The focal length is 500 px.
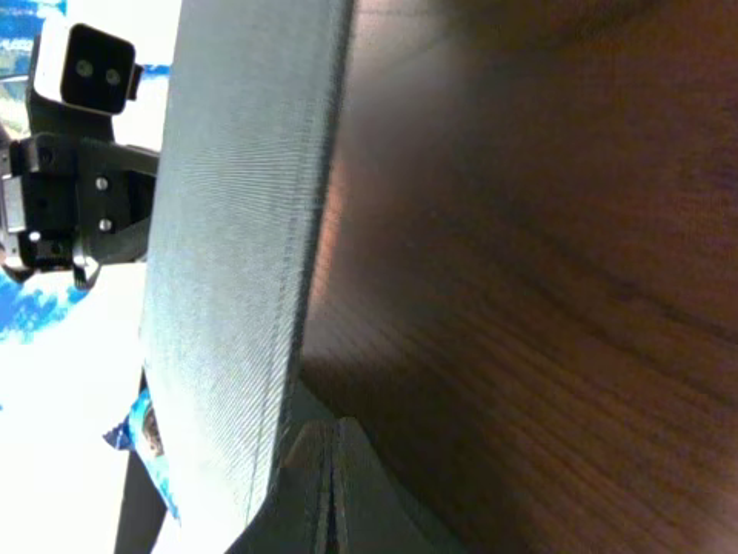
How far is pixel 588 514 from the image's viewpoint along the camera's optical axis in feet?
0.40

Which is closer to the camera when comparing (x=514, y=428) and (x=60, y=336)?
(x=514, y=428)

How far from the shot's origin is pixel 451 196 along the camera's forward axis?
0.580 feet

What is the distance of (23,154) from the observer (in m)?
0.23

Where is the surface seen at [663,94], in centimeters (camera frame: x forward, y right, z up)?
(11.8, 6.6, 4.1)

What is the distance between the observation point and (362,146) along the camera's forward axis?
0.773 feet

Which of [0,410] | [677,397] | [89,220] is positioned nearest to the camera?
[677,397]

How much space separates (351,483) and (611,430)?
3.00 inches

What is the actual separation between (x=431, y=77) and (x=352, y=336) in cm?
11.2

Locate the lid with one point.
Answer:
(245, 231)

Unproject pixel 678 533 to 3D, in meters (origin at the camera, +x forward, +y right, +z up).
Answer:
(0.105, 0.061, -0.051)

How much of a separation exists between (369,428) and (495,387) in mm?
71

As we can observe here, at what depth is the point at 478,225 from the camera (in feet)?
0.54

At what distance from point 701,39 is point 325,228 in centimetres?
17.7

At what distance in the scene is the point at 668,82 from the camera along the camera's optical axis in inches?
4.64

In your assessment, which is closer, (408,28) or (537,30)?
(537,30)

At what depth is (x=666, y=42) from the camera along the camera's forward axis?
0.391ft

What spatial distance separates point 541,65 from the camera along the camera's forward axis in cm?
15.0
